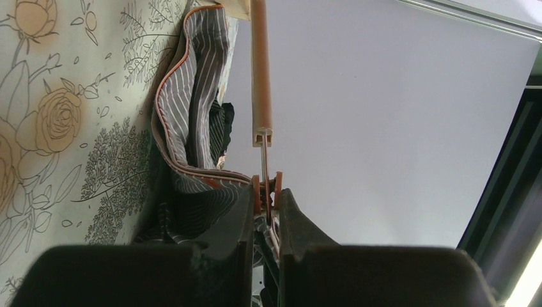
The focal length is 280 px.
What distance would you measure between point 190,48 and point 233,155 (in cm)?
64.9

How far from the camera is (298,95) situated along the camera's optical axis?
33.50 inches

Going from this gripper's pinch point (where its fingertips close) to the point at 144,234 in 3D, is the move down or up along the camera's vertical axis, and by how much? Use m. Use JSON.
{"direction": "down", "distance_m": 0.053}

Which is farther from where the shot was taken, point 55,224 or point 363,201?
point 363,201

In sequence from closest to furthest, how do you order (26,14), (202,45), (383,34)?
(26,14), (202,45), (383,34)

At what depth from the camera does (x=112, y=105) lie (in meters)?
0.150

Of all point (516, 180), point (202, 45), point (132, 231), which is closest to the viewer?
point (132, 231)

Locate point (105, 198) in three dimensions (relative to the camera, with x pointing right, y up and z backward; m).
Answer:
(-0.100, -0.026, -0.164)

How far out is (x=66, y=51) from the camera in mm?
105

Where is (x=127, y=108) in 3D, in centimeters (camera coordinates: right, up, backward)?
(-8.9, 2.9, -16.9)

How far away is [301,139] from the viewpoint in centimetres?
88.3

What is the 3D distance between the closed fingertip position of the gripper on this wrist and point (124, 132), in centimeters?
9.9

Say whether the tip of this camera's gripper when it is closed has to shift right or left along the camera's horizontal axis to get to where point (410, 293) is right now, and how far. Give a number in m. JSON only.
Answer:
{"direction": "right", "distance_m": 0.018}

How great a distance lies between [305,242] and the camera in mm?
76

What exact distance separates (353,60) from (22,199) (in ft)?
2.865

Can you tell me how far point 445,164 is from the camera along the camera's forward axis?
945mm

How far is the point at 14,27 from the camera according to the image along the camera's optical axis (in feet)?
0.268

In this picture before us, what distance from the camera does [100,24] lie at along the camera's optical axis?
124 millimetres

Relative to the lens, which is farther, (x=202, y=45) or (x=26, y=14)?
(x=202, y=45)

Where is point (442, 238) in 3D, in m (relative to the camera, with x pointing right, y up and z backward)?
(0.638, -0.309, -1.021)

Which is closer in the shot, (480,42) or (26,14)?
(26,14)

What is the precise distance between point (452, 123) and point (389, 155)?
23.3cm

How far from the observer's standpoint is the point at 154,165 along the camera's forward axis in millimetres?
248

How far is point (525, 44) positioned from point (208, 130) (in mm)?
1090

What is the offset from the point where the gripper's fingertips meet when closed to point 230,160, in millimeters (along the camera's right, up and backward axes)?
(-130, 3, -728)

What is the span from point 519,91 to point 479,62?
18.1cm

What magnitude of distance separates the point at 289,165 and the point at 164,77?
71.3 cm
